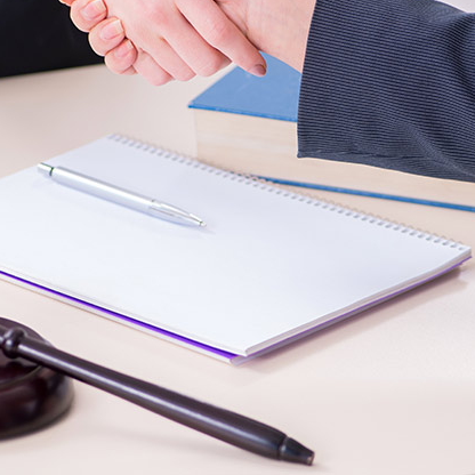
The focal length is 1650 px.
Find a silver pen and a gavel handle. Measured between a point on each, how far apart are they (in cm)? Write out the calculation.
Silver pen: at (120, 195), depth: about 105.1 cm
Gavel handle: at (129, 387), depth: about 82.4 cm
Difference across the image: about 9.3 cm
Depth difference = 105.1 - 82.4 = 22.7 cm
Total distance = sqrt(difference across the image^2 + depth difference^2) = sqrt(9.3^2 + 22.7^2) = 24.5 cm
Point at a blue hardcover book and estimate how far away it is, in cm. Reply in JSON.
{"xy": [272, 150], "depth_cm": 112.2}
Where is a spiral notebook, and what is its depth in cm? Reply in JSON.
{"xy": [170, 263], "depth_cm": 97.5}
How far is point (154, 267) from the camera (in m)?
0.970
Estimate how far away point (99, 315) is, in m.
0.936
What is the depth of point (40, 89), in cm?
130.6
